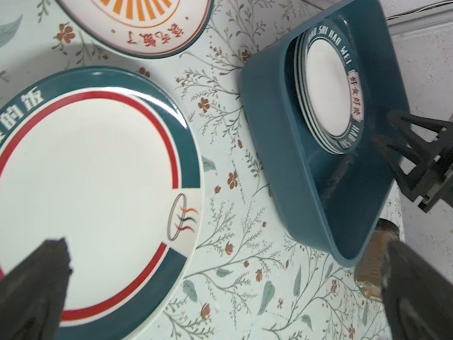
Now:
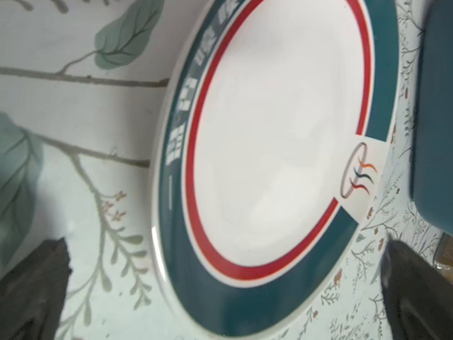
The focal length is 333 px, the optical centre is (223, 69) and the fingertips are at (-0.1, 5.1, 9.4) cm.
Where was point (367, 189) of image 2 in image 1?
[192, 228]
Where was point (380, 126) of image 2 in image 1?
[191, 177]
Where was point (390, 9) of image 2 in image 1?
[162, 97]
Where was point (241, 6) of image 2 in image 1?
[9, 136]
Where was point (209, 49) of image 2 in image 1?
out of view
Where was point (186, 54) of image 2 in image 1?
out of view
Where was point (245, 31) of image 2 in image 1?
[23, 149]
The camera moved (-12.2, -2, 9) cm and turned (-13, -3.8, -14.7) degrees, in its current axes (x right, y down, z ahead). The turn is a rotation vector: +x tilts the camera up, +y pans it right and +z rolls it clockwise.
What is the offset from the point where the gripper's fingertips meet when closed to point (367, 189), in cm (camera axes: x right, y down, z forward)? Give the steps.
Same point in image 1: (192, 228)
Lens distortion: small
Corrected for the turn = (192, 228) rotated by (13, 3.8, 14.7) degrees = (188, 134)
Parallax in x = 188 − 367 = -179 px
Pixels from centre = 188 − 223 = -35 px
Depth = (focal length × move right − pixels from centre × move ahead) / parallax = (333 × (-12.2) − (-35) × 9) / (-179) = (-4062.6 − (-315)) / (-179) = -3747.6 / (-179) = 20.9 cm
Right of the camera ≈ 9.1 cm
Down from the camera ≈ 7.1 cm
From the fingertips = (right, down, depth) − fingertips = (9.1, 7.1, 20.9) − (-0.1, 5.1, 9.4) = (9.2, 2.0, 11.5) cm
Between the fingers? no
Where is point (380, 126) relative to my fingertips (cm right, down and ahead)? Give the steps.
Same point in image 1: (191, 177)
Lens distortion: small
Corrected for the turn = (191, 177) rotated by (13, 3.8, 14.7) degrees = (198, 90)
Parallax in x = 198 − 380 = -182 px
Pixels from centre = 198 − 223 = -25 px
Depth = (focal length × move right − pixels from centre × move ahead) / parallax = (333 × (-12.2) − (-25) × 9) / (-182) = (-4062.6 − (-225)) / (-182) = -3837.6 / (-182) = 21.1 cm
Right of the camera ≈ 10.0 cm
Down from the camera ≈ 3.4 cm
From the fingertips = (right, down, depth) − fingertips = (10.0, 3.4, 21.1) − (-0.1, 5.1, 9.4) = (10.1, -1.7, 11.7) cm
Between the fingers? no
